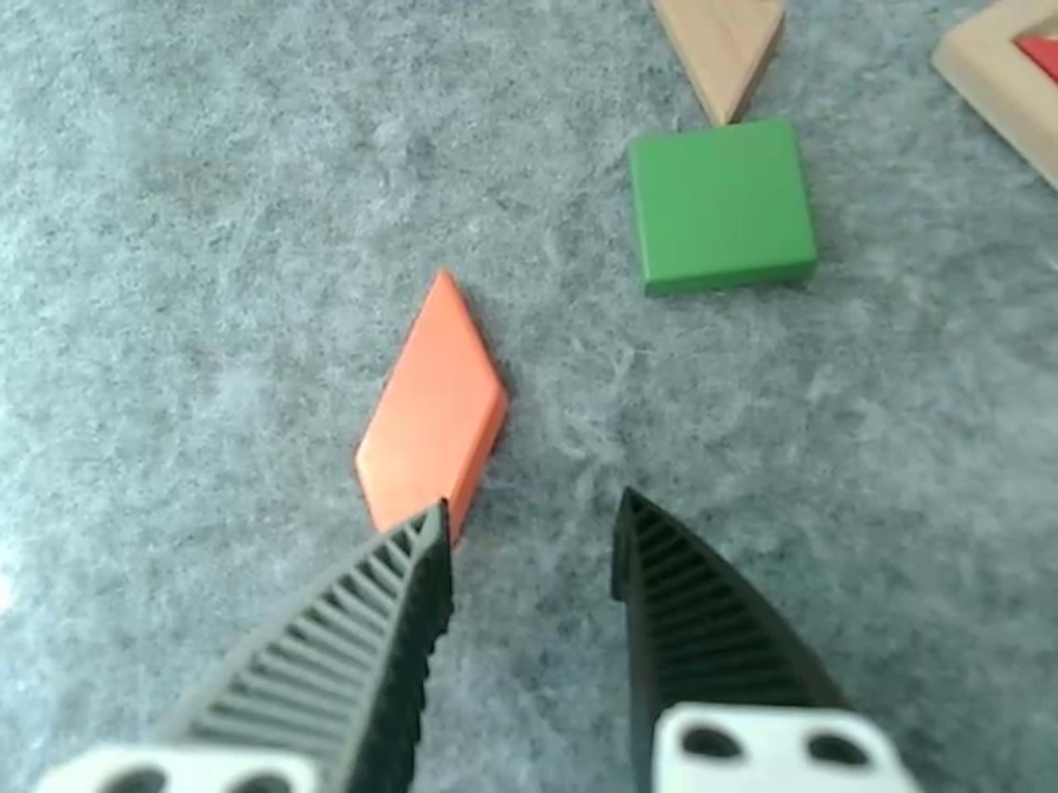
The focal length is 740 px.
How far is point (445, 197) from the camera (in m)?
0.17
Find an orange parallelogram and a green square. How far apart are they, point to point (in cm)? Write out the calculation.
Orange parallelogram: at (435, 410), depth ≈ 14.4 cm
Green square: at (724, 205), depth ≈ 14.4 cm
Offset in the image plane ≈ 6.8 cm
Depth offset = 14.4 - 14.4 = 0.0 cm
Straight-line distance = sqrt(offset in the image plane^2 + depth offset^2) = sqrt(6.8^2 + 0.0^2) = 6.8 cm
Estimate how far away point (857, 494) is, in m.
0.14
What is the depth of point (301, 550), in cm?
14.9
